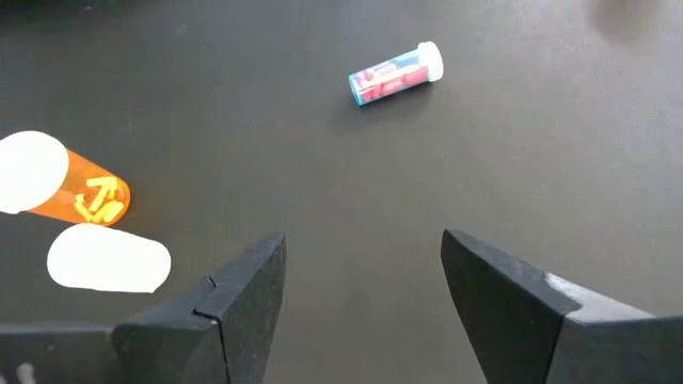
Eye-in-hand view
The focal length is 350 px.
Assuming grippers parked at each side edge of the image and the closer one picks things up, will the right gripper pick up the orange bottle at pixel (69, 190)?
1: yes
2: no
2: no
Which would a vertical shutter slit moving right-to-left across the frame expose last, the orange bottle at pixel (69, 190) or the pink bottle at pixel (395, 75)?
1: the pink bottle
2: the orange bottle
2: the orange bottle
